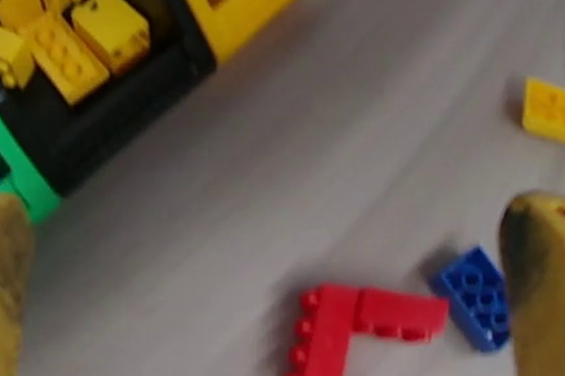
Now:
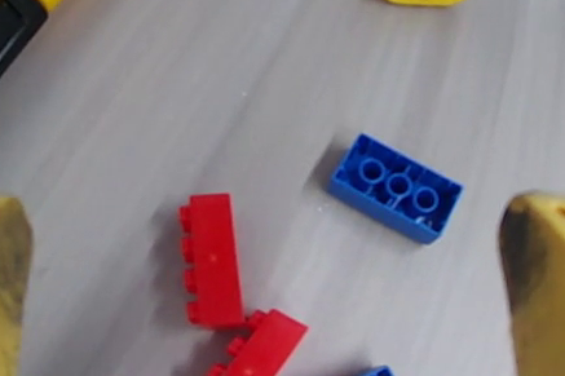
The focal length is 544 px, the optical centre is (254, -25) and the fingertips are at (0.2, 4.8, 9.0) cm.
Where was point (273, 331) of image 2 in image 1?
out of view
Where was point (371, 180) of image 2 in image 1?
[468, 286]
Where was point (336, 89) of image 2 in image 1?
[461, 198]
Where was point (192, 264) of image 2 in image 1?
[307, 346]
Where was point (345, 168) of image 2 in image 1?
[454, 271]
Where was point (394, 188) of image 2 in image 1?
[482, 298]
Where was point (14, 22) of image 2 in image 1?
[182, 67]
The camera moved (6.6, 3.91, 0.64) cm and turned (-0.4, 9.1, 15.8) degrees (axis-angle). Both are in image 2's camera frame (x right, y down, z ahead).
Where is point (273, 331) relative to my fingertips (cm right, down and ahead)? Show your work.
In image 1: out of view, so can't triangulate
Depth ≈ 19.0 cm
Right of the camera ≈ 0.8 cm
Down from the camera ≈ 15.1 cm
Offset = (right, down, depth) − fingertips = (0.8, 15.1, 19.0) − (0.2, 4.8, 9.0) = (0.6, 10.3, 10.0) cm
Would closing now pinch that exact spot? no
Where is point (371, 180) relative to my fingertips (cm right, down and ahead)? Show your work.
In image 1: (468, 286)
Lens distortion: too large to triangulate
Depth ≈ 25.1 cm
Right of the camera ≈ 5.8 cm
Down from the camera ≈ 10.2 cm
Offset = (right, down, depth) − fingertips = (5.8, 10.2, 25.1) − (0.2, 4.8, 9.0) = (5.6, 5.4, 16.1) cm
Would closing now pinch that exact spot? no
